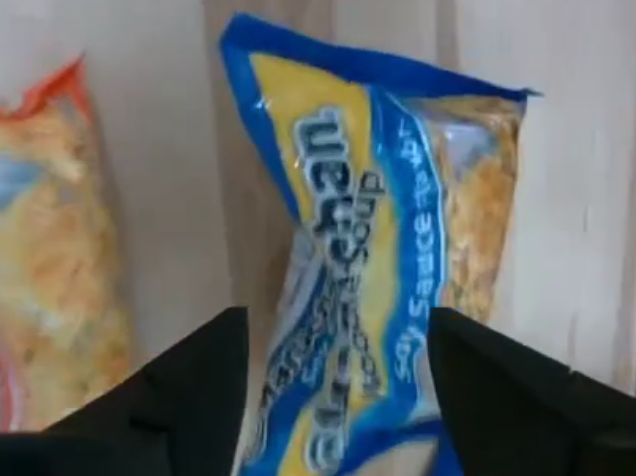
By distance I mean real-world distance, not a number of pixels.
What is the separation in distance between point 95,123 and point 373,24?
0.103 metres

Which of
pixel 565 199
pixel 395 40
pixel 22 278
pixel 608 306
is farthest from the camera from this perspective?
pixel 608 306

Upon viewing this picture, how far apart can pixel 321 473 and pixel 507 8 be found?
7.42 inches

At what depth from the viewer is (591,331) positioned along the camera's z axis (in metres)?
0.272

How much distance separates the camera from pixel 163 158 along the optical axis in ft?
0.530

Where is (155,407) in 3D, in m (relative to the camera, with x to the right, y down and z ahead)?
(-0.020, 0.021, 0.063)

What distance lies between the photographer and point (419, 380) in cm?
15.5

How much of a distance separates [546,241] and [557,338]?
0.053m

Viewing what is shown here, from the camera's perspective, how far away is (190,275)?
6.79 inches

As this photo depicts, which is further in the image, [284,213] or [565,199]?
[565,199]

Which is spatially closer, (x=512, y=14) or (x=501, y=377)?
(x=501, y=377)

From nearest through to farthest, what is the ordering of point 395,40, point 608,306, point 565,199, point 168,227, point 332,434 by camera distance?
point 332,434
point 168,227
point 395,40
point 565,199
point 608,306

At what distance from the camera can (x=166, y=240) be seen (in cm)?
16.7

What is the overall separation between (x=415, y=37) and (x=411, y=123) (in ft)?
0.240

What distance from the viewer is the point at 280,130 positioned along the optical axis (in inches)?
4.76

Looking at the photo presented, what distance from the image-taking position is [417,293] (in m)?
0.146

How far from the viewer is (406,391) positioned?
15.3cm

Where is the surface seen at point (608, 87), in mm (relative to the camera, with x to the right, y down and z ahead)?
(134, -70, 243)

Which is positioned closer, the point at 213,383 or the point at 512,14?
the point at 213,383

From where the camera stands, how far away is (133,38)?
0.151 meters

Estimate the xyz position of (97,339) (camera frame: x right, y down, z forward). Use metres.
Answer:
(-0.060, 0.028, 0.136)

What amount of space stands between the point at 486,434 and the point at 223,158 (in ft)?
0.397

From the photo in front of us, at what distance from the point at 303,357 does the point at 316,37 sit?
0.109 m
